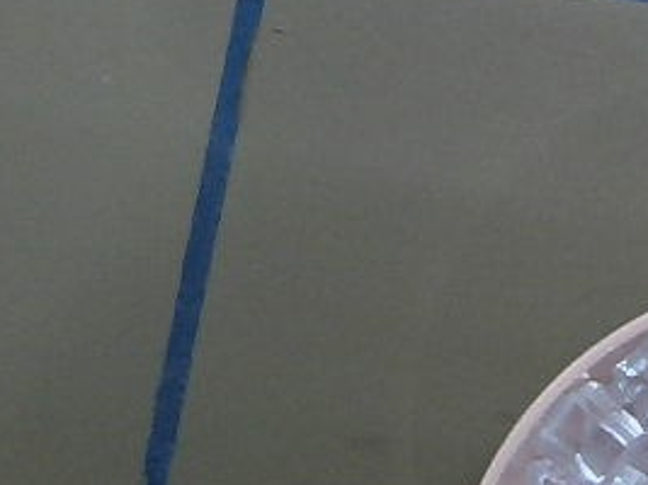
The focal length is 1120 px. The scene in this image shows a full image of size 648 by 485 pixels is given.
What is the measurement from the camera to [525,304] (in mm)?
387

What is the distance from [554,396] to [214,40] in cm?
18.0

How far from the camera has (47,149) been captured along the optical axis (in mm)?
403

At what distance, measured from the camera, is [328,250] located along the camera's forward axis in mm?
394

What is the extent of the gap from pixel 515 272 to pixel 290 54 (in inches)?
4.32

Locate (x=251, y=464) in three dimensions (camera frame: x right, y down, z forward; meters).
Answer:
(-0.024, 0.076, 0.399)

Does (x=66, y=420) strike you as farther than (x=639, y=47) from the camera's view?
Yes

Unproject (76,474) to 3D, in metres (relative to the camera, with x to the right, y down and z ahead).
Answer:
(-0.085, 0.079, 0.405)

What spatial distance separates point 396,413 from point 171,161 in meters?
0.118

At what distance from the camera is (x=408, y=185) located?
390 mm

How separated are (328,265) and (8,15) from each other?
145 millimetres

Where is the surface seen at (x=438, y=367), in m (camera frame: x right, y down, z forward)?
(0.039, 0.043, 0.391)

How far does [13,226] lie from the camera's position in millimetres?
405

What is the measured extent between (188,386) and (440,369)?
0.087 meters

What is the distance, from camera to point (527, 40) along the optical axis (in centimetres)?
38.4

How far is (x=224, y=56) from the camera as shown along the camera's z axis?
39.5 centimetres

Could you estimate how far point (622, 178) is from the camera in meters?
0.382

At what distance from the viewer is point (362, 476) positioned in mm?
395

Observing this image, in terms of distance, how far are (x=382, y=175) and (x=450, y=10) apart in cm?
6.3
